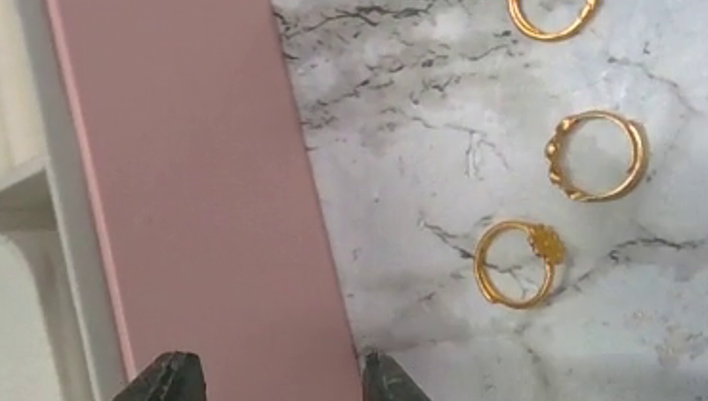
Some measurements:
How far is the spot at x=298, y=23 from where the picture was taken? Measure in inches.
9.4

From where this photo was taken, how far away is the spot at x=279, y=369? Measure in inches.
8.0

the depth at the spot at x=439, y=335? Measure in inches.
8.5

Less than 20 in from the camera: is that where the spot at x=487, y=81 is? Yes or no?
yes

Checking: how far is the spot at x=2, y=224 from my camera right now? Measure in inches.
8.1

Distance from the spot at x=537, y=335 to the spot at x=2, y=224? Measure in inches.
5.4

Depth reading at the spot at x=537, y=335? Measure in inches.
7.9

